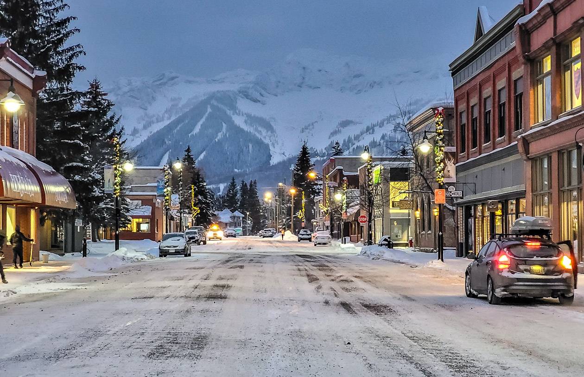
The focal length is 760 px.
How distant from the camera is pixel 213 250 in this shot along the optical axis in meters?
60.3

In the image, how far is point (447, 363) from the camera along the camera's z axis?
9.70 metres

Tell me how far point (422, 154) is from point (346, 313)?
44015 millimetres

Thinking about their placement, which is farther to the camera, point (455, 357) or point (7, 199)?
point (7, 199)

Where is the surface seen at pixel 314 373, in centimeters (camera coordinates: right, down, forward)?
(26, 219, 892)

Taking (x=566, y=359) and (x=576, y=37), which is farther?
(x=576, y=37)

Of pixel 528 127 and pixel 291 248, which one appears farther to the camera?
pixel 291 248

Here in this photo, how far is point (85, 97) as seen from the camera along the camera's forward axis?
4928cm

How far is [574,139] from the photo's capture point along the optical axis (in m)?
26.5

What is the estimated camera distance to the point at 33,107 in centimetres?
3744

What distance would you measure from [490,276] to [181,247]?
1249 inches

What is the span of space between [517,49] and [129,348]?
85.5ft

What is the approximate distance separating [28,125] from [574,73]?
2479cm

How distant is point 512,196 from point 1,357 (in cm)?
2853

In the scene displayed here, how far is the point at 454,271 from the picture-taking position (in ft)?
99.5

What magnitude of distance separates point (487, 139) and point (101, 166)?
36.4m

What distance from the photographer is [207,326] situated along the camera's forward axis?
43.4ft

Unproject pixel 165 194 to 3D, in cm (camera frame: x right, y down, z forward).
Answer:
(-1258, 60, 7512)

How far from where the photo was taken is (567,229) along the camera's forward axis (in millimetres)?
28266

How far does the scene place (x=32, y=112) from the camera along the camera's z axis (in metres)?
37.3

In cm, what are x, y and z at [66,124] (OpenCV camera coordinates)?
(-1380, -391, 4622)

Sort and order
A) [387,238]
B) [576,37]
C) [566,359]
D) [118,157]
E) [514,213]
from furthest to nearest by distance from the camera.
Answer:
[387,238] → [118,157] → [514,213] → [576,37] → [566,359]

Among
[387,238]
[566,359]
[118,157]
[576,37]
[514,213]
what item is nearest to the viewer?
[566,359]
